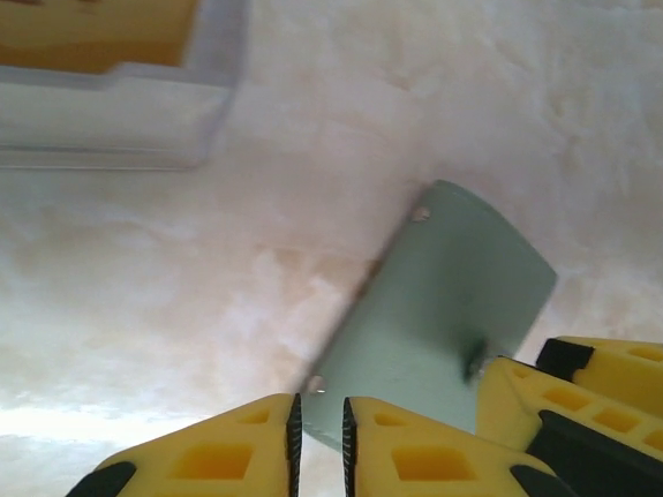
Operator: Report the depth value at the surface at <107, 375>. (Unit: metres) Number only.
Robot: 0.135
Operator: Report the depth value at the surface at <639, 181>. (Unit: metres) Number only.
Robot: 0.245
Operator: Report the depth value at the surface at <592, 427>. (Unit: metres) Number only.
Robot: 0.100
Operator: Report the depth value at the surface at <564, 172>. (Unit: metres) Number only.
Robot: 0.216
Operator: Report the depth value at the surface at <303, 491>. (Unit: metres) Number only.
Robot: 0.176
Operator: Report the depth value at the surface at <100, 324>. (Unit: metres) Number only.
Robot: 0.132
